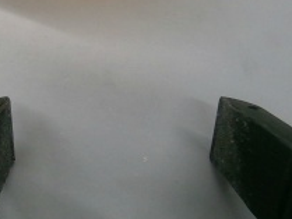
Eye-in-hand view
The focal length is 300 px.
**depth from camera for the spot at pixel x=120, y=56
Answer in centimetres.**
12.4

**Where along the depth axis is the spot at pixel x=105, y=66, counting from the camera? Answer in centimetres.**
12.1

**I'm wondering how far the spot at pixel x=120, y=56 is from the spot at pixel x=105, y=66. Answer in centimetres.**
0.8

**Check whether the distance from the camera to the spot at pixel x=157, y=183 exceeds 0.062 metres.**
Yes.

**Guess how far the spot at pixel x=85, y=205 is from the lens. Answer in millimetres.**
95

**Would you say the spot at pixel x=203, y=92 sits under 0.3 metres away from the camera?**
Yes.

